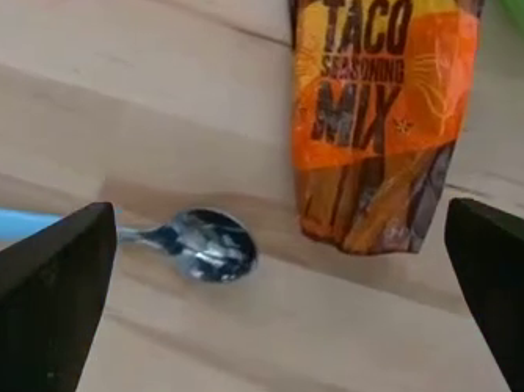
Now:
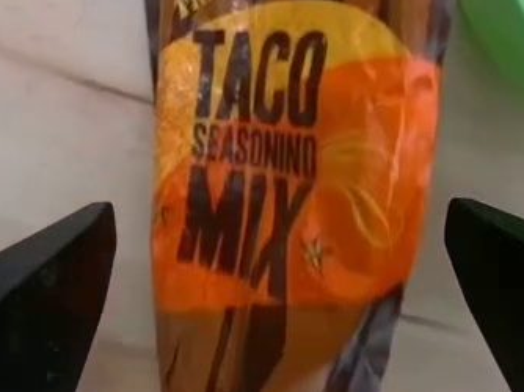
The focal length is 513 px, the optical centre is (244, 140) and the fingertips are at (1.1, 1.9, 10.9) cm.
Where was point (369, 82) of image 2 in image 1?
[438, 26]
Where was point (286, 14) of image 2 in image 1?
out of view
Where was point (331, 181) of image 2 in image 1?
[413, 83]
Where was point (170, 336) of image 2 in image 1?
[307, 183]
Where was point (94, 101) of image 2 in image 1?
[248, 42]
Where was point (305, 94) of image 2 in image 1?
[398, 35]
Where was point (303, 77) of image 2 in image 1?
[397, 25]
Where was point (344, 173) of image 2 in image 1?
[421, 78]
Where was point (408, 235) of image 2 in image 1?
[458, 115]
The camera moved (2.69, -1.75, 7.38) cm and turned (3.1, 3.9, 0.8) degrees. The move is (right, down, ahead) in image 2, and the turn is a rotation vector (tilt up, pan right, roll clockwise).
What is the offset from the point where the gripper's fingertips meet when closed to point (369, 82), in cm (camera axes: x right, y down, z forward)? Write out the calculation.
Match in image 1: (438, 26)
Lens distortion: small
Corrected for the turn = (438, 26) rotated by (-3.1, -3.9, -0.8) degrees = (396, 55)
Shift in x = 396 - 369 = 27 px
Pixels from centre = 396 - 244 = 152 px
Depth = (focal length · move right - pixels from centre · move ahead) / shift = (513 · 2.69 - 152 · 7.38) / 27 = (1379.97 - 1121.76) / 27 = 258.21 / 27 = 9.6 cm
Right of the camera = (x - centre x) · depth / focal length = (369 - 244) · 9.6 / 513 = 2.3 cm
Down from the camera = (y - centre y) · depth / focal length = (82 - 140) · 9.6 / 513 = -1.1 cm
Offset = (right, down, depth) - fingertips = (2.3, -1.1, 9.6) - (1.1, 1.9, 10.9) = (1.2, -3.0, -1.3) cm
Between the fingers? no
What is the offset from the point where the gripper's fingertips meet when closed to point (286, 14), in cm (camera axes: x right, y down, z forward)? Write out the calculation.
Match in image 1: out of view, so can't triangulate
Depth ≈ 10.1 cm
Right of the camera = (x - centre x) · depth / focal length = (286 - 244) · 10.1 / 513 = 0.8 cm
Down from the camera = (y - centre y) · depth / focal length = (14 - 140) · 10.1 / 513 = -2.5 cm
Offset = (right, down, depth) - fingertips = (0.8, -2.5, 10.1) - (1.1, 1.9, 10.9) = (-0.3, -4.4, -0.8) cm
Between the fingers? no
